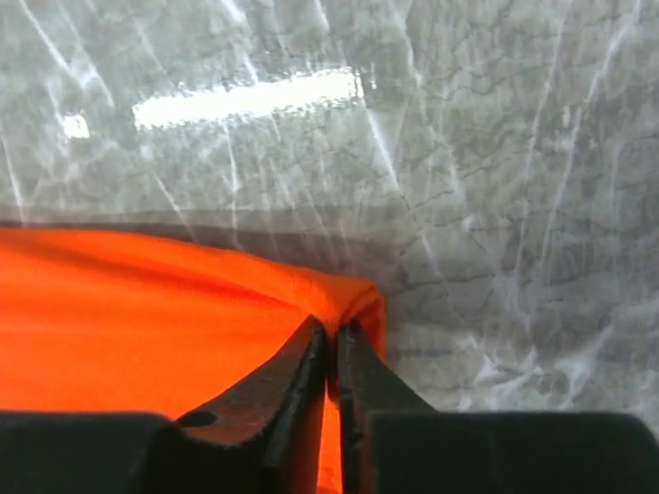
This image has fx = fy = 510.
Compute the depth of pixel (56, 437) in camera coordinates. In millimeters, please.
About 34 mm.
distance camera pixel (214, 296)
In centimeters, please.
About 18.0 cm.
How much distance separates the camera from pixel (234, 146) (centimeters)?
About 15.5 cm.
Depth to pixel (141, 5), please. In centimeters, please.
About 15.0 cm.
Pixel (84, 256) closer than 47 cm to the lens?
Yes.
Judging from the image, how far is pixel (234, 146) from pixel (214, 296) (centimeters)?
About 5.5 cm.
